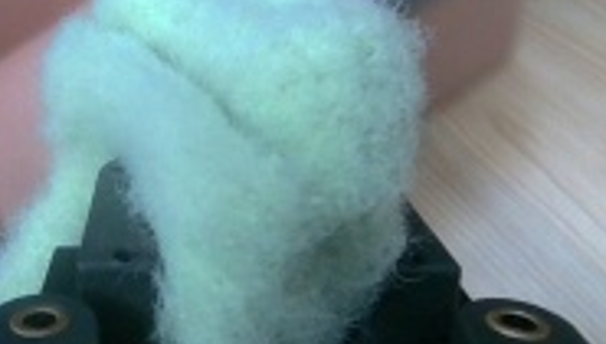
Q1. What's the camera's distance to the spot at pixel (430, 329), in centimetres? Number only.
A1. 8.0

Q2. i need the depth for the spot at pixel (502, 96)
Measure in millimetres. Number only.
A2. 296

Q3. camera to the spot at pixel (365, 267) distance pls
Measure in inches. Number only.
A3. 3.1

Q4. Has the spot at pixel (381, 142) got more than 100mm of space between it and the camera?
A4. no

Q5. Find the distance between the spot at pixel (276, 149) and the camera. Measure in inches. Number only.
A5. 2.8

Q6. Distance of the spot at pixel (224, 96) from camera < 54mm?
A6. no

